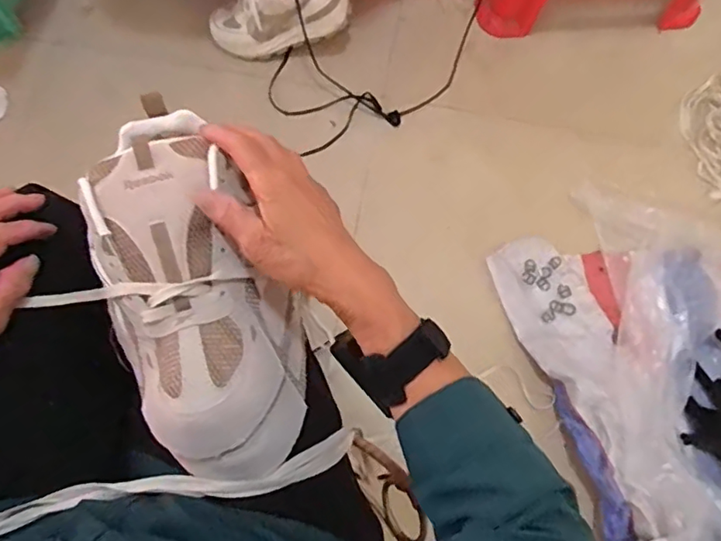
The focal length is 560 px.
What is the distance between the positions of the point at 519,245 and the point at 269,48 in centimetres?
55.4

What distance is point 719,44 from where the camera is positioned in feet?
3.883

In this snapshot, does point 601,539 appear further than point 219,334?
Yes

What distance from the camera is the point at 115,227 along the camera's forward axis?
1.272 ft

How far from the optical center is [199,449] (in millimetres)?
368

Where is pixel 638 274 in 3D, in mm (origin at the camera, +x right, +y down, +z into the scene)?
(426, 7, 854)

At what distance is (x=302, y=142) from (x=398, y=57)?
0.239m

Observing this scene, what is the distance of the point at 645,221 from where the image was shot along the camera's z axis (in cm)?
83.6

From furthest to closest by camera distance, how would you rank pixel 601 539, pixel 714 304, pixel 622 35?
pixel 622 35, pixel 714 304, pixel 601 539

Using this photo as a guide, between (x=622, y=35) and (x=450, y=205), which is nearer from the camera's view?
(x=450, y=205)

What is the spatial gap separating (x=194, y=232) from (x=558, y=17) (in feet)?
2.952

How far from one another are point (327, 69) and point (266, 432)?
2.515 feet

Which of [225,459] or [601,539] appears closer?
[225,459]

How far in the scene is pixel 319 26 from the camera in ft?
3.136

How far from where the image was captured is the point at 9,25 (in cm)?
114.4

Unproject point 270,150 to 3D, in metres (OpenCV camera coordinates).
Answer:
(-0.061, -0.081, 0.378)

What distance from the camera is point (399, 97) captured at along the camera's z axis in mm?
983

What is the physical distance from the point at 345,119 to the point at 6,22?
29.52 inches

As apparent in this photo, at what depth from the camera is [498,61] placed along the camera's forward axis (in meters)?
1.011

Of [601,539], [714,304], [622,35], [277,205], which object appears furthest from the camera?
[622,35]

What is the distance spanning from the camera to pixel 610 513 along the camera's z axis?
0.751 m

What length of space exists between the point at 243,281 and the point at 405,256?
1.796 feet

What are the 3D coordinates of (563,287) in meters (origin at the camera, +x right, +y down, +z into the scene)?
(0.326, 0.027, 0.896)
